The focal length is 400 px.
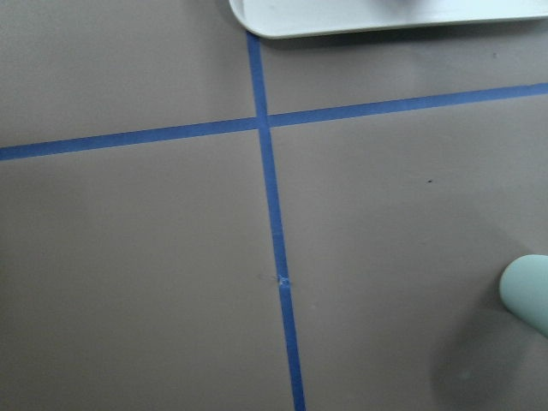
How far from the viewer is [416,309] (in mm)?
349

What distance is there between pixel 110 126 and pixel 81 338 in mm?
174

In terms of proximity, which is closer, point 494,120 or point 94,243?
point 94,243

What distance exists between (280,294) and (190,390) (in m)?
0.111

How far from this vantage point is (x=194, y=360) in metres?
0.334

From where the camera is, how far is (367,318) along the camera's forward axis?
0.345 meters

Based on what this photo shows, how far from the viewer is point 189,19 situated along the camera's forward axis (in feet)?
1.041

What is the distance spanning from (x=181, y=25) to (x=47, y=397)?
322 mm

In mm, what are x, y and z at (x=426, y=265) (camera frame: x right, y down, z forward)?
(133, 51, 347)

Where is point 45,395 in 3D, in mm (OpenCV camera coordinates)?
(-188, 154, 325)

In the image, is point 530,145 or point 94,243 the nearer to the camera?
point 94,243

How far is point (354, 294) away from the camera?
34.3 cm

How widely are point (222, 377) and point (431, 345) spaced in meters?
0.185

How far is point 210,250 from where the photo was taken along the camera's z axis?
33.0 centimetres

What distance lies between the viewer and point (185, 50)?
319mm

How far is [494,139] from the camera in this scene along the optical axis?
346 millimetres

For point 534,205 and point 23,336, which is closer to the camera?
point 23,336

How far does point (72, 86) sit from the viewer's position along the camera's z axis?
0.313 meters

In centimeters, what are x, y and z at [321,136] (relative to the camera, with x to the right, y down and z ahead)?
(3.9, -5.9, 33.2)

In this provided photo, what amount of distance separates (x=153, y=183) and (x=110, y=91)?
0.080 metres

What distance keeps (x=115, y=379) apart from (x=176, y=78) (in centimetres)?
25.2
